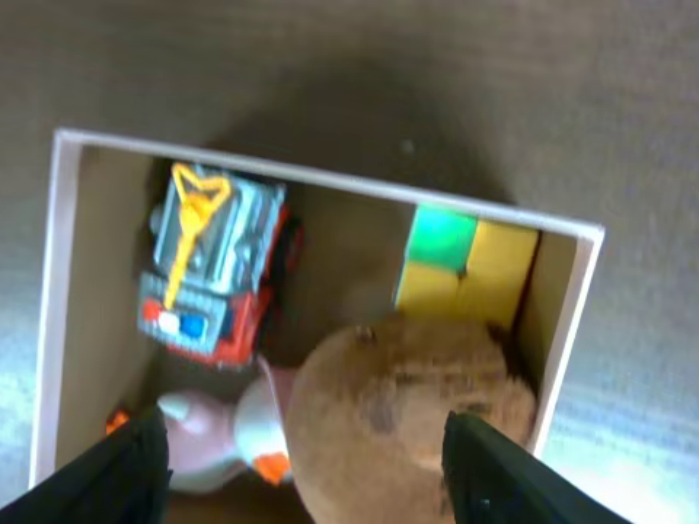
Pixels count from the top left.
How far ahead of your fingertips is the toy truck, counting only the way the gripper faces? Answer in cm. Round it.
11
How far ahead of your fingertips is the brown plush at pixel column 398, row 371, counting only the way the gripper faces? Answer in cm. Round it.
6
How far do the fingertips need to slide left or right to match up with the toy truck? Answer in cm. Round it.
4 left
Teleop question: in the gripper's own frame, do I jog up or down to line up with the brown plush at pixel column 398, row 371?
down
